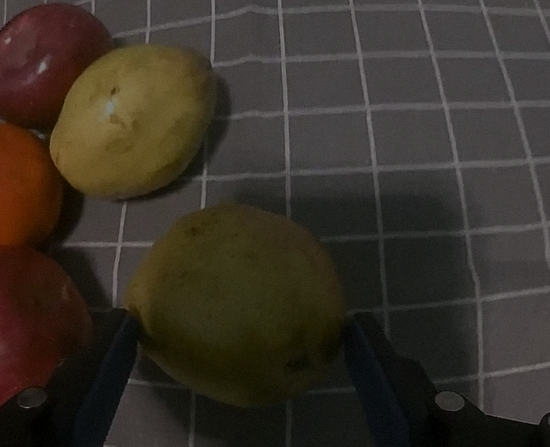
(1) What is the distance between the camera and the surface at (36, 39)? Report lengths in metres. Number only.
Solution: 0.153
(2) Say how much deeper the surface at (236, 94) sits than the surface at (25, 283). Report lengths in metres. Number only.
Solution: 0.071
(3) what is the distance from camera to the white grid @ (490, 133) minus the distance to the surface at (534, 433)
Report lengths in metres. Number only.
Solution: 0.111
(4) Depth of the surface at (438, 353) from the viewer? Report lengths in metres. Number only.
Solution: 0.152
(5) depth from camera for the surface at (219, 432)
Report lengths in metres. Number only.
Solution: 0.151
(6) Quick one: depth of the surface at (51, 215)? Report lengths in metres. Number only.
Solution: 0.165
